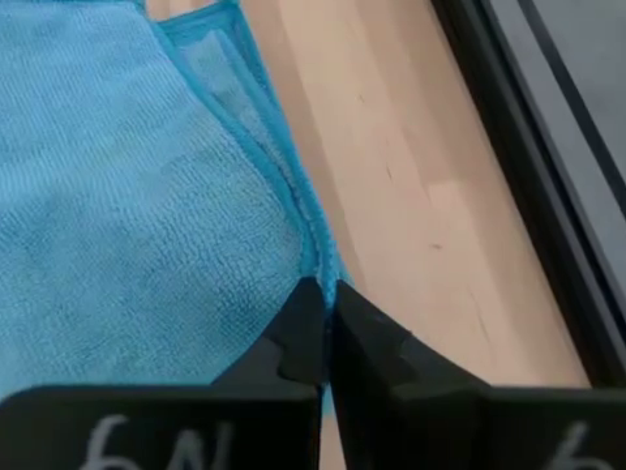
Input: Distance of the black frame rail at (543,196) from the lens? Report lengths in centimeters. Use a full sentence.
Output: The black frame rail at (543,196) appears at a camera distance of 23.8 cm.
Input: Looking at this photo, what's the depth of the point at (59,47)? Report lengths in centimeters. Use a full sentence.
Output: The distance from the camera to the point at (59,47) comes out to 17.4 cm.
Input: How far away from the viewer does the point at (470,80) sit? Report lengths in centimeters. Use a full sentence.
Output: The point at (470,80) lies at roughly 26.2 cm from the camera.
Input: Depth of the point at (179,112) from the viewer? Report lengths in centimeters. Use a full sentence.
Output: From the viewpoint of this photo, the point at (179,112) is 17.0 cm away.
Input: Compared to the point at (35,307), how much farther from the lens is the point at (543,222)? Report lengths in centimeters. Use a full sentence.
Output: The range offset of the point at (543,222) beyond the point at (35,307) is 9.4 cm.
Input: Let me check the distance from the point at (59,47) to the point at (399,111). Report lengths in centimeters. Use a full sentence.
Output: Measured in 3D, the distance from the point at (59,47) to the point at (399,111) is 17.3 cm.
